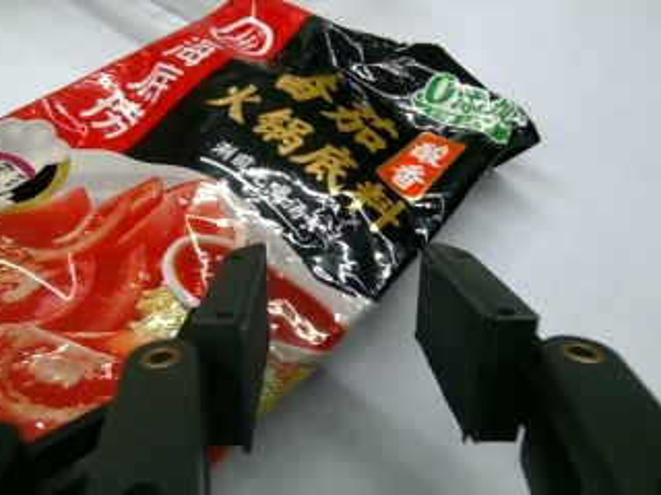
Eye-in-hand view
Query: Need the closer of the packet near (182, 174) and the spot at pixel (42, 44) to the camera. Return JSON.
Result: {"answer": "packet near (182, 174)"}
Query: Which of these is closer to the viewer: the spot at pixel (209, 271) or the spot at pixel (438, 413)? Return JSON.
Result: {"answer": "spot at pixel (209, 271)"}
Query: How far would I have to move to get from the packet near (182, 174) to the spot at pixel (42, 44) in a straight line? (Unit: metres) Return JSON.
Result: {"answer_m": 0.175}
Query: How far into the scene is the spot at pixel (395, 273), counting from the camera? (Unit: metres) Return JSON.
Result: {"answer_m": 0.126}
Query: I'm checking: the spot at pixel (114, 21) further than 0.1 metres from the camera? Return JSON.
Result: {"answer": true}
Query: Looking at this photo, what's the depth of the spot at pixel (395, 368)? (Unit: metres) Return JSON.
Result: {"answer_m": 0.142}
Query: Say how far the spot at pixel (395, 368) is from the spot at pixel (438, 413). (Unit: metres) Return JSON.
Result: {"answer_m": 0.018}
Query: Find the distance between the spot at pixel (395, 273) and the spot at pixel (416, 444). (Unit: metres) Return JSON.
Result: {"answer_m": 0.050}
